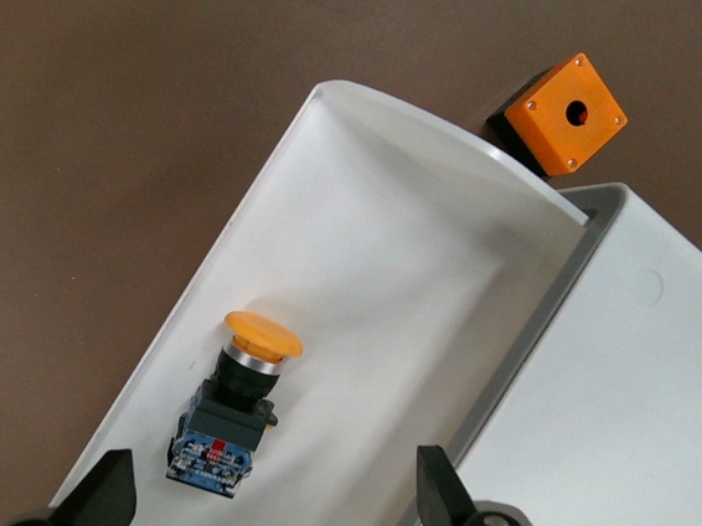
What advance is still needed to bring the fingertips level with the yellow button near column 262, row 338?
Roughly 0.05m ahead of the tips.
